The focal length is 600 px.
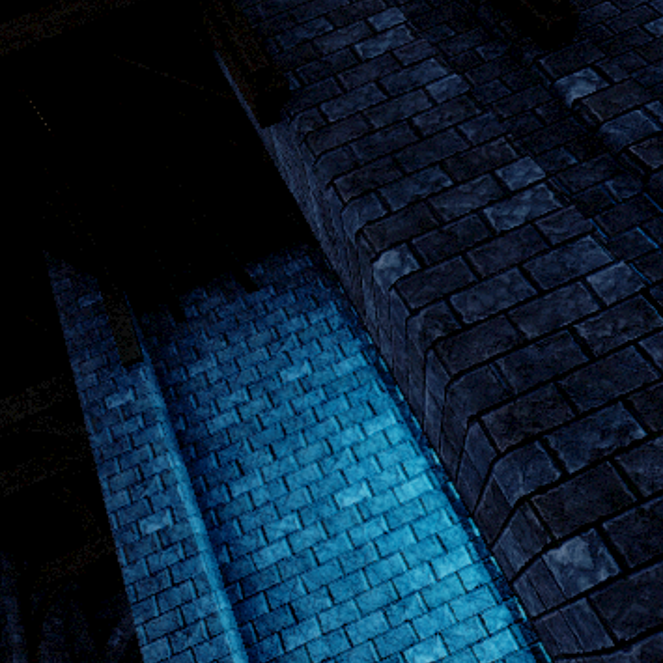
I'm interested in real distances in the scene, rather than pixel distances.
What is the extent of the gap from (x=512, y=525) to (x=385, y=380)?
12.9 feet

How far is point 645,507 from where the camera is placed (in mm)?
2256

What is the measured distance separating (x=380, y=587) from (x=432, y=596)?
48cm

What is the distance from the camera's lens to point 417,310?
2823 mm

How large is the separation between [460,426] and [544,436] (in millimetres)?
403

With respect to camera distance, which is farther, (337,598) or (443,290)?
(337,598)

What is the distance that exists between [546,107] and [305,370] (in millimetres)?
3666

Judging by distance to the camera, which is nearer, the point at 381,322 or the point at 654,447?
the point at 654,447

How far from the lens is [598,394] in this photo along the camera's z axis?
251cm

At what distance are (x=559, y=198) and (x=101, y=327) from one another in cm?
554

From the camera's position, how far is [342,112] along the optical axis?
3.57 meters

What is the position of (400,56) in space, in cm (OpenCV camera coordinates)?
(42, -165, 375)

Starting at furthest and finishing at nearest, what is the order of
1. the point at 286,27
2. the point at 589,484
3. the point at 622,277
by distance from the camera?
the point at 286,27, the point at 622,277, the point at 589,484

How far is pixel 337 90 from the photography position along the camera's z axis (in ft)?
12.1

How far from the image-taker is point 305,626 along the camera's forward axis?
17.5 feet

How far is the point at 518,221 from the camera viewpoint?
3012 mm

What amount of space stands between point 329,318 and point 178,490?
2577mm

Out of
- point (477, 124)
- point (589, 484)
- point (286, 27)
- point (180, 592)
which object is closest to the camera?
point (589, 484)

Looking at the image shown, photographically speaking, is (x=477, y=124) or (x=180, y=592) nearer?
(x=477, y=124)

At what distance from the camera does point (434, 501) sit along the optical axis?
5786mm

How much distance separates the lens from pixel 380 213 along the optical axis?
315cm

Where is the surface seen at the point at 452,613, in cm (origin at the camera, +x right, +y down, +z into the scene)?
(109, 254, 526)

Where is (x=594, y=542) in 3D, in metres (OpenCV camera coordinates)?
(0.98, 0.79, 2.21)
